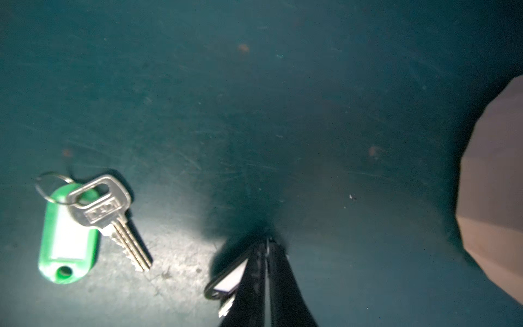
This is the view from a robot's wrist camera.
- planar end effector move to the green-tagged key: left by 0.102 meters, then up by 0.008 meters
